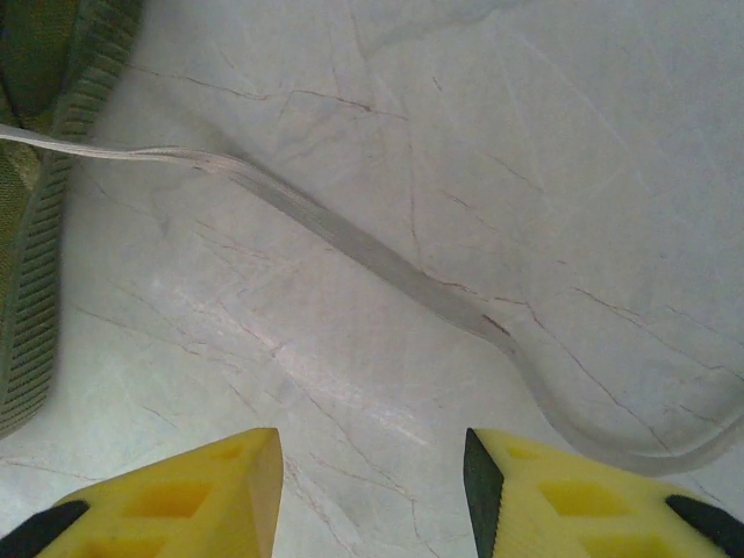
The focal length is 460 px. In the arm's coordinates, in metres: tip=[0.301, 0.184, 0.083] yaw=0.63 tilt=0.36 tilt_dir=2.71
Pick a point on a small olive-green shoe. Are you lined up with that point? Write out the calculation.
Small olive-green shoe: at (63, 47)
Spot straight below the gripper: (408, 350)
Error right in the picture ≈ -0.097 m
Error up in the picture ≈ 0.098 m
Picture right, in the arm's axes = (cos(yaw), sin(yaw)) = (cos(0.63), sin(0.63)) = (0.808, 0.589)
Picture up, in the arm's axes = (-sin(yaw), cos(yaw)) = (-0.589, 0.808)
Move = error right × picture right + error up × picture up = -0.097 × (0.808, 0.589) + 0.098 × (-0.589, 0.808) = (-0.136, 0.022) m
Target = tip + move = (0.301, 0.184) + (-0.136, 0.022) = (0.165, 0.206) m
Length of the move = √((-0.136)² + 0.022²) = 0.138 m
Lined up (within 0.02 m)? 0.138 ≥ 0.02, so no
